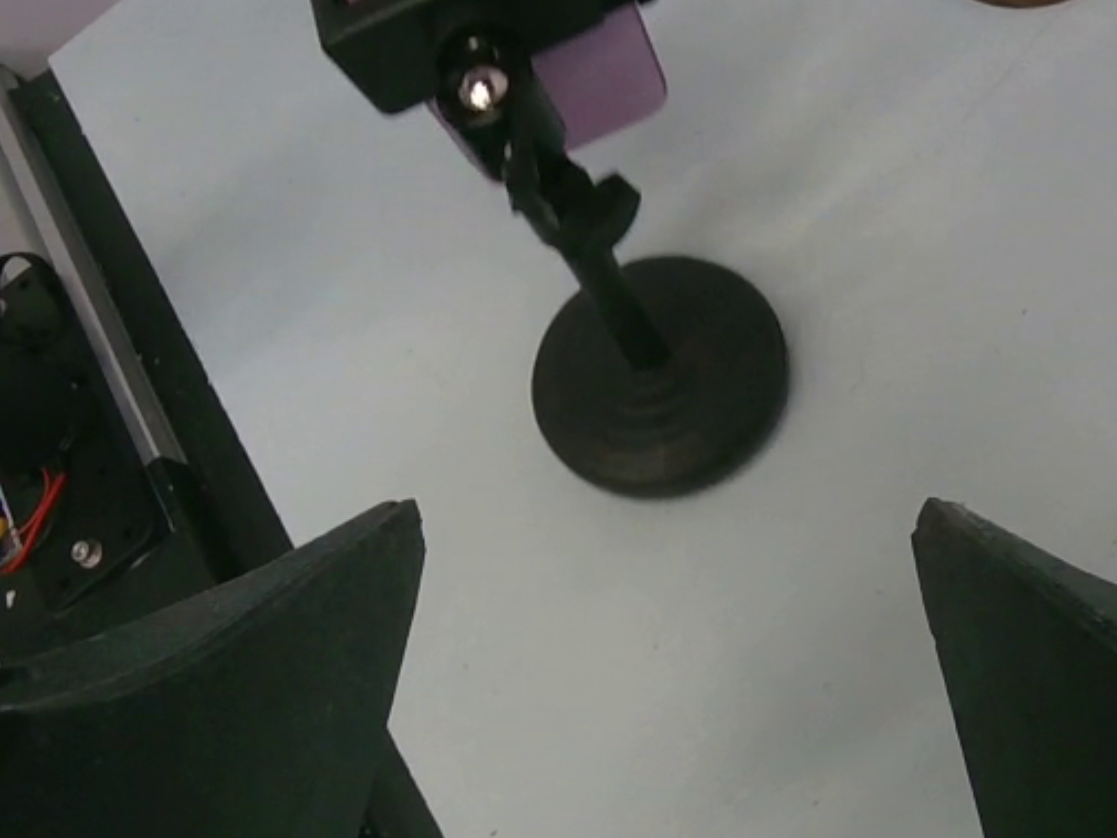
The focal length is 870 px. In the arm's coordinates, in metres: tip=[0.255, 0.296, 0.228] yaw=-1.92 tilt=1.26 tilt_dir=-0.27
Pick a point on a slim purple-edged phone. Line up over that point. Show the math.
Slim purple-edged phone: at (602, 80)
Where the gripper would land: (799, 645)
Error right in the picture ≈ -0.038 m
Error up in the picture ≈ 0.164 m
Picture right, in the arm's axes = (cos(yaw), sin(yaw)) = (cos(-1.92), sin(-1.92)) = (-0.342, -0.940)
Picture up, in the arm's axes = (-sin(yaw), cos(yaw)) = (0.940, -0.342)
Move = error right × picture right + error up × picture up = -0.038 × (-0.342, -0.940) + 0.164 × (0.940, -0.342) = (0.167, -0.020) m
Target = tip + move = (0.255, 0.296) + (0.167, -0.020) = (0.422, 0.276) m
Distance to move = √(0.167² + (-0.020)²) = 0.168 m
Lined up already (within 0.02 m)? 0.168 ≥ 0.02, so no
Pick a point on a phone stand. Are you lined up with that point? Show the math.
Phone stand: at (660, 381)
Where the gripper would land: (799, 645)
Error right in the picture ≈ -0.050 m
Error up in the picture ≈ 0.108 m
Picture right, in the arm's axes = (cos(yaw), sin(yaw)) = (cos(-1.92), sin(-1.92)) = (-0.342, -0.940)
Picture up, in the arm's axes = (-sin(yaw), cos(yaw)) = (0.940, -0.342)
Move = error right × picture right + error up × picture up = -0.050 × (-0.342, -0.940) + 0.108 × (0.940, -0.342) = (0.119, 0.010) m
Target = tip + move = (0.255, 0.296) + (0.119, 0.010) = (0.374, 0.306) m
Distance to move = √(0.119² + 0.010²) = 0.119 m
Lined up (within 0.02 m)? 0.119 ≥ 0.02, so no
